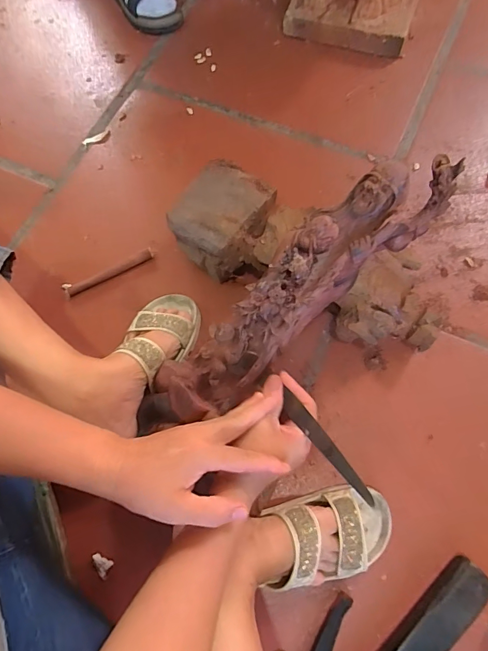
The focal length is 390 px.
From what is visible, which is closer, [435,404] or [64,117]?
[435,404]

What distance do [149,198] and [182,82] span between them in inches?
10.47

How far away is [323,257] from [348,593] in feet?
1.258

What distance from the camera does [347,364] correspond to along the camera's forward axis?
548 mm

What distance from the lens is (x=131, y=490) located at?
304 mm

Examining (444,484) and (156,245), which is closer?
(444,484)

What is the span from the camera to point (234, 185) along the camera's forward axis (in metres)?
0.543

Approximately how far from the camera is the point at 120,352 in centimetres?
46.6

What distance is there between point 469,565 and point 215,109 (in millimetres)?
775

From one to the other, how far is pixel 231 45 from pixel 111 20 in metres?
0.261

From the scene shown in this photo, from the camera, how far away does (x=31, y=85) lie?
75.5 centimetres

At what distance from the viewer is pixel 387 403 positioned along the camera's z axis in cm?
52.8

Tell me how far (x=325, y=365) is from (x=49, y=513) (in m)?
0.384

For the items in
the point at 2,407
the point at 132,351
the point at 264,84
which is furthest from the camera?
the point at 264,84

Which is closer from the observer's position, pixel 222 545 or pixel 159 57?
pixel 222 545

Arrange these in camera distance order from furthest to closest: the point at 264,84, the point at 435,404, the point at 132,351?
the point at 264,84 → the point at 435,404 → the point at 132,351

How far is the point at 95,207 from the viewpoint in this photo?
2.167ft

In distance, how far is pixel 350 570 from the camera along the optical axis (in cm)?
42.7

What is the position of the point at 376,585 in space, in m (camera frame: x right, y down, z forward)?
(0.154, 0.302, 0.460)

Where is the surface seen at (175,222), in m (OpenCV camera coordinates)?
(-0.092, -0.137, 0.522)

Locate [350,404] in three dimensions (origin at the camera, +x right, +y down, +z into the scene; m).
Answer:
(0.143, 0.106, 0.530)

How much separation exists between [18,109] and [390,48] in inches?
27.31

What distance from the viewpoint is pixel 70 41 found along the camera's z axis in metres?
0.788
